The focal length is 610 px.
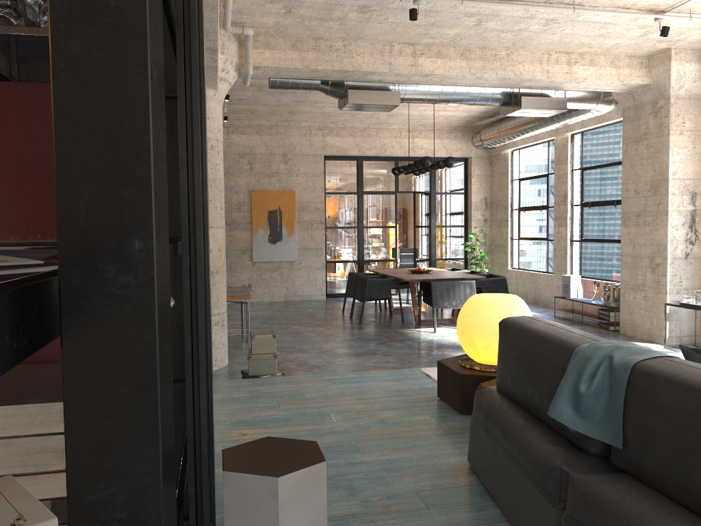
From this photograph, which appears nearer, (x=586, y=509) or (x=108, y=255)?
(x=108, y=255)

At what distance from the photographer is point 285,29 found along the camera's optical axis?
6.48m

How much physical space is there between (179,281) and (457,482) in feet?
4.64

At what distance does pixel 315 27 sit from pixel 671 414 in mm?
5814

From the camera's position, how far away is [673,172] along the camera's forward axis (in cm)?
762

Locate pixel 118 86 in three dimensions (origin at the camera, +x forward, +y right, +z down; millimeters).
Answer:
(259, -99, -75)

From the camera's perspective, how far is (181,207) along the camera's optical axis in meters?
1.18

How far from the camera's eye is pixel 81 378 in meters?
0.26

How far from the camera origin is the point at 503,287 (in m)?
9.64

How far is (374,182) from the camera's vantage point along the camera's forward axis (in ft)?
44.4

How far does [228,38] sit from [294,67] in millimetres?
784

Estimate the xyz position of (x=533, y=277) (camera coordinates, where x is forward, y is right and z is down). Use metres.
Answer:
(12.04, 3.63, 0.29)

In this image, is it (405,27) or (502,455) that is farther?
(405,27)

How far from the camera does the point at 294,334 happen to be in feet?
28.9

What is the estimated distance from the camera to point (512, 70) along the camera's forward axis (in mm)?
7309

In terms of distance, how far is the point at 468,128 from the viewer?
13690 millimetres

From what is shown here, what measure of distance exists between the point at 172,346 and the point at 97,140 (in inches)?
79.1

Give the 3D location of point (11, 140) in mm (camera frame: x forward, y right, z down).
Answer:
(1311, -731, -264)

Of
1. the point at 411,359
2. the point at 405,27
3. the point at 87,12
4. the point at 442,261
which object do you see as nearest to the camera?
the point at 87,12

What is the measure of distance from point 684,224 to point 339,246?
7284mm

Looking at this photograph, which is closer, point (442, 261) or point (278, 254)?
point (278, 254)

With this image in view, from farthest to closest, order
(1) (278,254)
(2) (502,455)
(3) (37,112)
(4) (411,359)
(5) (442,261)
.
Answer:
(5) (442,261)
(1) (278,254)
(4) (411,359)
(2) (502,455)
(3) (37,112)

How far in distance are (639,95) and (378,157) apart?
20.7 ft
